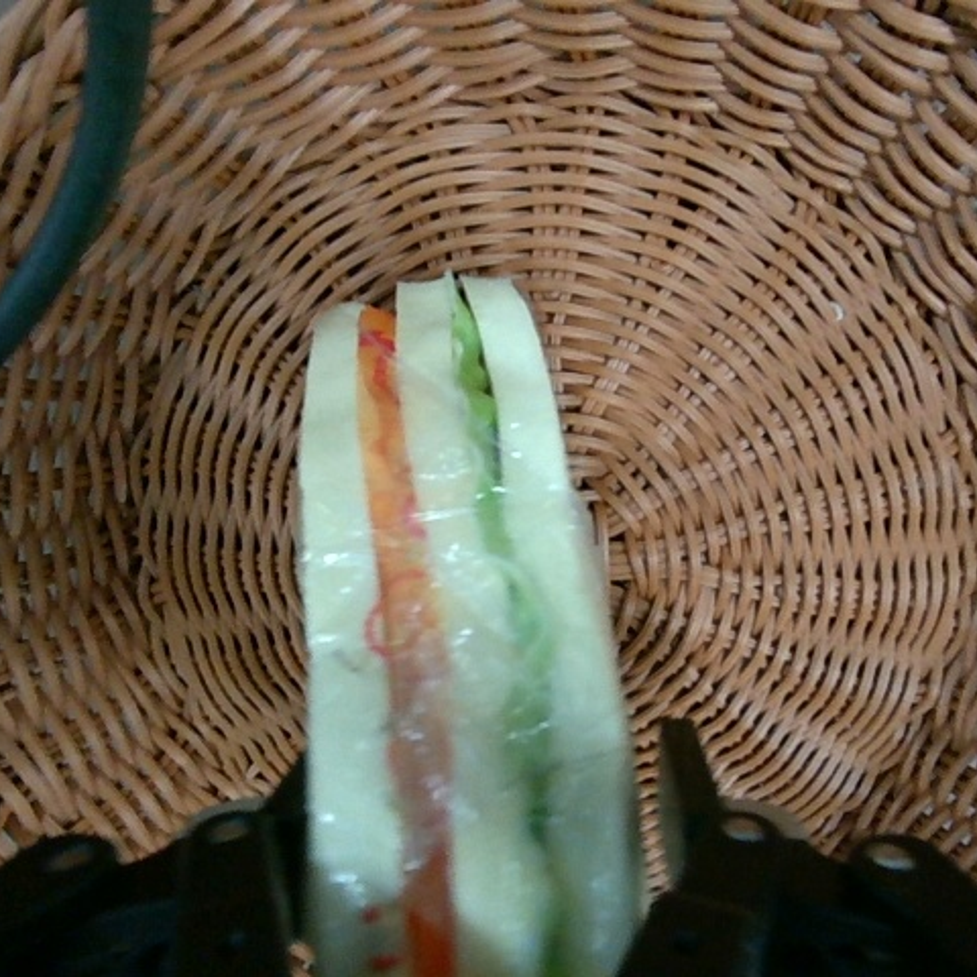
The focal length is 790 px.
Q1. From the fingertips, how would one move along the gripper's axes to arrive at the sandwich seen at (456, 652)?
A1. 7 millimeters left; 32 millimeters up; 27 millimeters back

